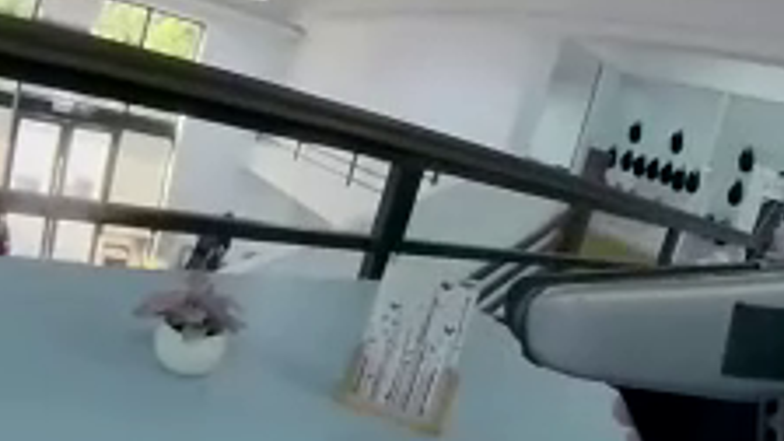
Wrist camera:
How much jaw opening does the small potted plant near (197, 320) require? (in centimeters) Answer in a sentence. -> The real width of the small potted plant near (197, 320) is roughly 7.3 centimeters.
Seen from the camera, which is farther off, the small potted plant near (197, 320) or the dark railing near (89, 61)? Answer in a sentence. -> In this photo, of the small potted plant near (197, 320) and the dark railing near (89, 61), the more distant one is the dark railing.
